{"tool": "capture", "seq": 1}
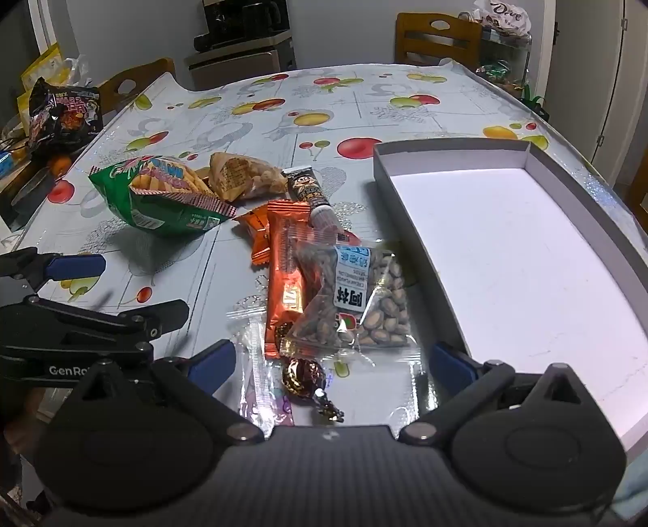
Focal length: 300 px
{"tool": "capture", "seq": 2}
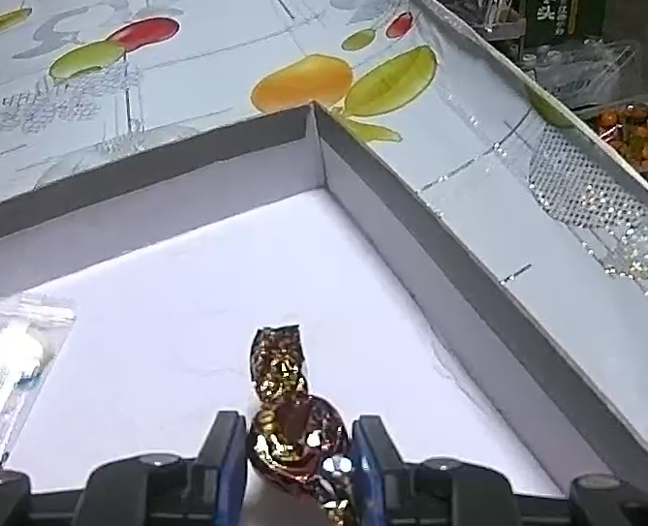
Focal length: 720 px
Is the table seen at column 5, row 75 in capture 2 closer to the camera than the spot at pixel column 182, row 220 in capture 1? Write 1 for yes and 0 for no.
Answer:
0
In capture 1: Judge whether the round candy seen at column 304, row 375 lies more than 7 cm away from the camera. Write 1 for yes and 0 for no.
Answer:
1
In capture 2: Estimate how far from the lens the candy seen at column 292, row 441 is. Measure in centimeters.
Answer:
14.3
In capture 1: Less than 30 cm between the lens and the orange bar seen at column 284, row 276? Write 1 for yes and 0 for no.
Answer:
1
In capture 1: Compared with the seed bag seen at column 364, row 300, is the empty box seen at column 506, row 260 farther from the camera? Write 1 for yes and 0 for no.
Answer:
1
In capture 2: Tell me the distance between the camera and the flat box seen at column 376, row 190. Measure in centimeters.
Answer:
23.6
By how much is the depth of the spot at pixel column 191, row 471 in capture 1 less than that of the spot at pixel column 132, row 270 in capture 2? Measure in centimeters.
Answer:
22.0
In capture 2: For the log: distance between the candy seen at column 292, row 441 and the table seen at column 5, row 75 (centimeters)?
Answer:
40.6
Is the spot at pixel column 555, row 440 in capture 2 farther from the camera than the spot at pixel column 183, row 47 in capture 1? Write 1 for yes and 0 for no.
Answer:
0
